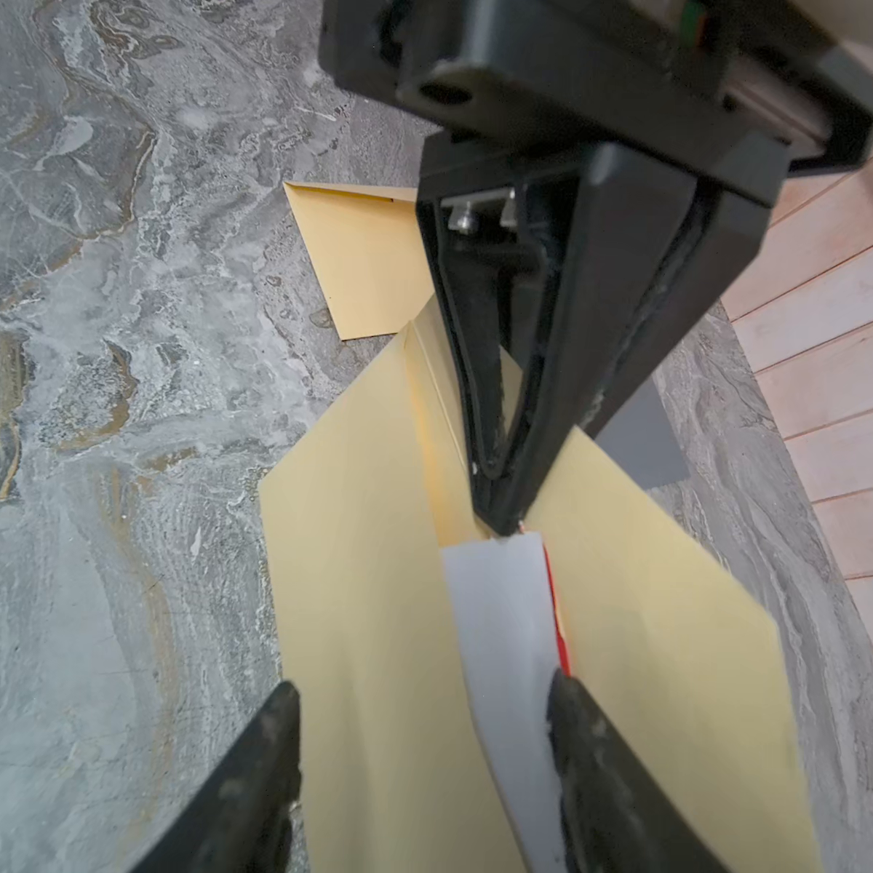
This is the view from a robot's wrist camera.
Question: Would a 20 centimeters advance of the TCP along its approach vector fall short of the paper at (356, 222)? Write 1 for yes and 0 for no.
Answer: 1

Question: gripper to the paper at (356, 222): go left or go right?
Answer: Confirmed: left.

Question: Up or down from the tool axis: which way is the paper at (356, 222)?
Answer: Move up.

